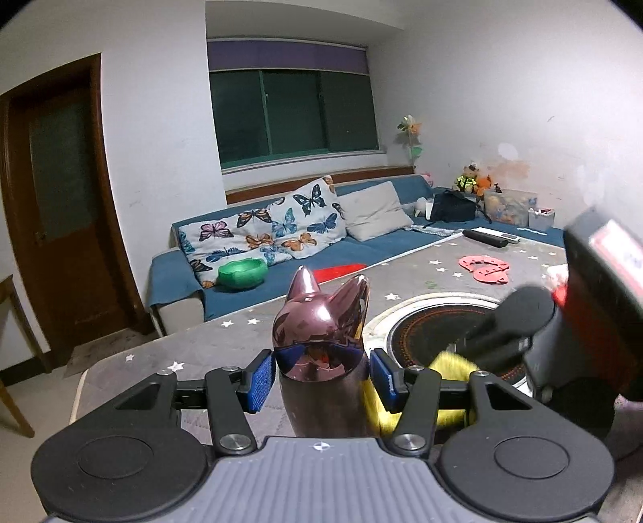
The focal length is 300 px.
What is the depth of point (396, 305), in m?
0.521
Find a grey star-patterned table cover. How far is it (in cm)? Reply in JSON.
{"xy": [402, 278], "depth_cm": 62.3}
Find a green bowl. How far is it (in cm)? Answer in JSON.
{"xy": [242, 274], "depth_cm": 141.8}
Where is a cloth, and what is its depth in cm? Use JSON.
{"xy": [453, 367], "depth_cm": 17.6}
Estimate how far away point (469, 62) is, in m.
1.809
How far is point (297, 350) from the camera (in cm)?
13.3
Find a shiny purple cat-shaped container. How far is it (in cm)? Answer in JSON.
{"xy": [322, 334], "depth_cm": 13.1}
